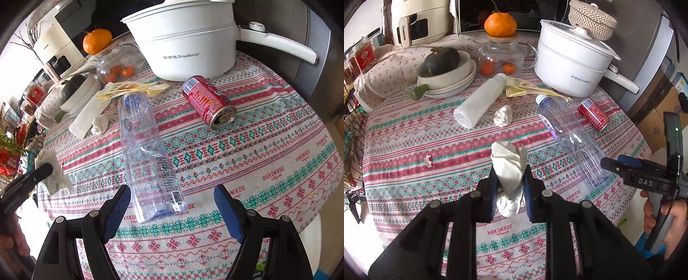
how far away is the red can @ (208, 101) from the surface at (177, 241)
Reply in plain English. Straight-line distance, the surface at (177, 241) to the red can @ (208, 101): 7.4 in.
how far away is the surface at (285, 148) from the surface at (80, 118)
Reply in plain English. Straight-line distance, the surface at (80, 118) to the surface at (285, 148): 16.3 in.
how far away is the surface at (119, 206) from the surface at (138, 106)
Reply in plain English. Straight-line distance, the surface at (138, 106) to the surface at (119, 206): 5.9 in.
how far away is the surface at (190, 81) from the surface at (186, 220)
Reply in plain English. Straight-line distance, the surface at (186, 220) to the surface at (190, 81): 7.9 in.
Estimate the distance from the camera to the red can @ (208, 101). Answer in a sentence. Looking through the camera, the red can @ (208, 101) is about 6.3 in away.
How far off is the surface at (80, 118) from whoever took this picture? Answer in a sentence. The surface at (80, 118) lies at roughly 10.1 in from the camera.
depth from camera for the surface at (138, 106)
Answer in a sentence. Relative to the camera, the surface at (138, 106) sits at a depth of 7.4 in.
